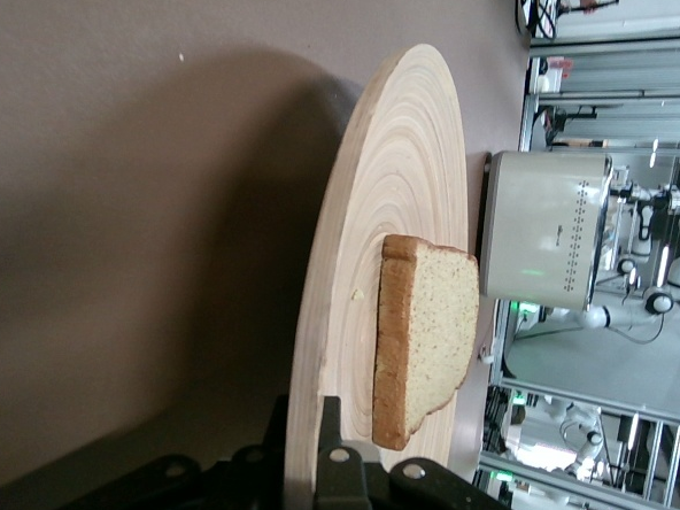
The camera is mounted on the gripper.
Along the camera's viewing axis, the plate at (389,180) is 209 millimetres out.
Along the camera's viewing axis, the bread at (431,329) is 231 millimetres out.
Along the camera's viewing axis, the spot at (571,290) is 692 millimetres out.
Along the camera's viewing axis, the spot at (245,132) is 173 millimetres out.
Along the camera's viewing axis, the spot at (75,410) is 121 millimetres out.
